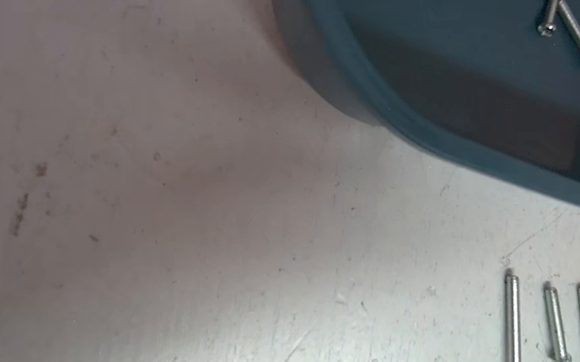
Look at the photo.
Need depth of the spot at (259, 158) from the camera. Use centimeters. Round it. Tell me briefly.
Relative to the camera, the spot at (259, 158) sits at a depth of 15 cm.

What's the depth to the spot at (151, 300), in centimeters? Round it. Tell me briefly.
Looking through the camera, the spot at (151, 300) is about 14 cm away.

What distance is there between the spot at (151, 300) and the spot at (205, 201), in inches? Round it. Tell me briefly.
distance from the spot at (151, 300) to the spot at (205, 201) is roughly 1 in

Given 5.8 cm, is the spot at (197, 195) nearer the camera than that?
no

